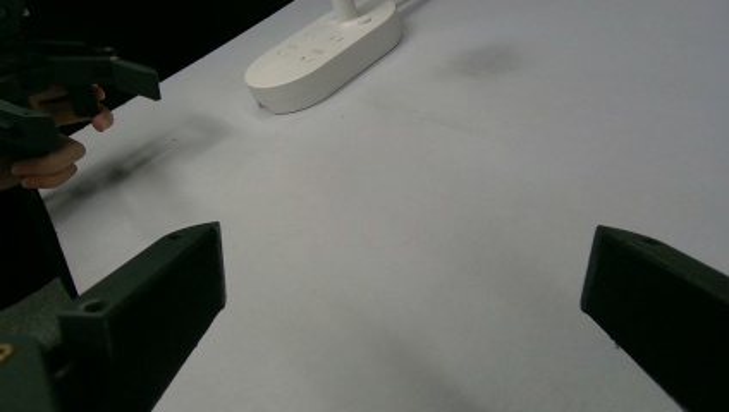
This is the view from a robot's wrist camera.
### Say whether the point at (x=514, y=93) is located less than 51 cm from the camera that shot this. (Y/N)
Y

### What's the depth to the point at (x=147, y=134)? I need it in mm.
The depth is 420 mm.

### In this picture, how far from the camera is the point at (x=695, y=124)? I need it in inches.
7.9 in from the camera.

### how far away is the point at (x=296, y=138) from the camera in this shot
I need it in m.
Close to 0.318 m.

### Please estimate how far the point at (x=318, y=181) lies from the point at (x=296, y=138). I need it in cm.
Roughly 6.8 cm.

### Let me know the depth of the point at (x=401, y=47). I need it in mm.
376 mm, roughly.

